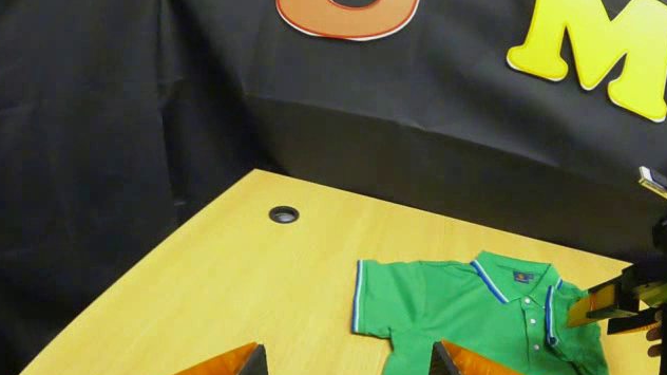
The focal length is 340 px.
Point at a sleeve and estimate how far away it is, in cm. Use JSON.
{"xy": [385, 311], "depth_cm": 41.1}
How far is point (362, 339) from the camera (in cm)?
36.5
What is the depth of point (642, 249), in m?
0.591
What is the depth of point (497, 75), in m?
0.499
